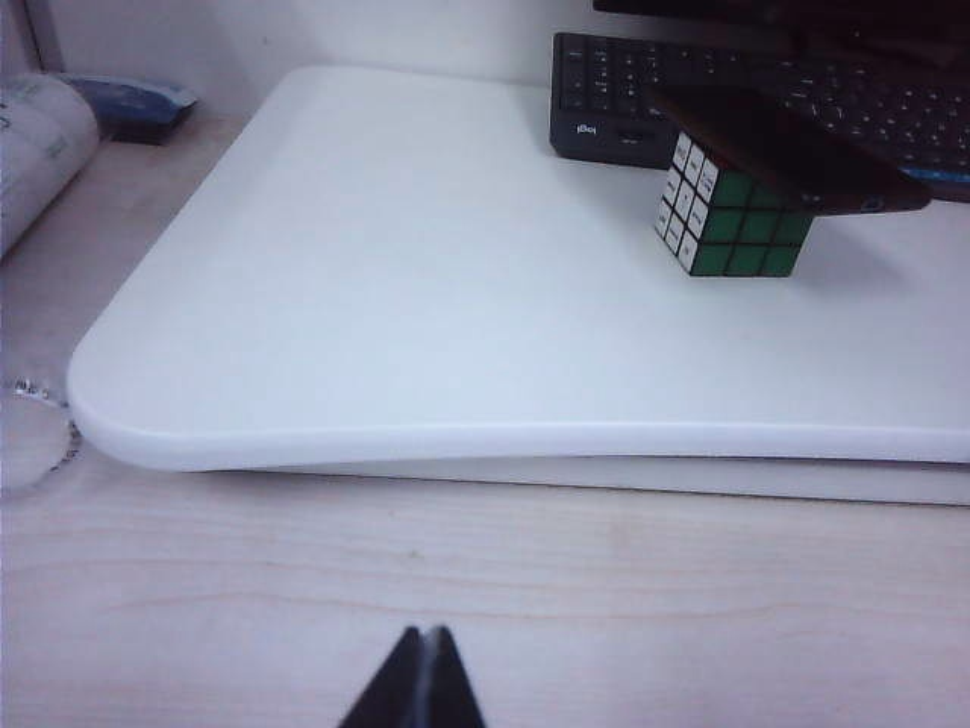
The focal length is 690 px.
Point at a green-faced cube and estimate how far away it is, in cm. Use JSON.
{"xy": [725, 226], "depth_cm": 34.3}
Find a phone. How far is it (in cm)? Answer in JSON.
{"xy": [816, 170], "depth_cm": 30.6}
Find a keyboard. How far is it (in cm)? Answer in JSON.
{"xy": [907, 114], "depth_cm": 50.6}
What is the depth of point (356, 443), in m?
0.246
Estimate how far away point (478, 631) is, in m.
0.249
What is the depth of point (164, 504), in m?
0.279
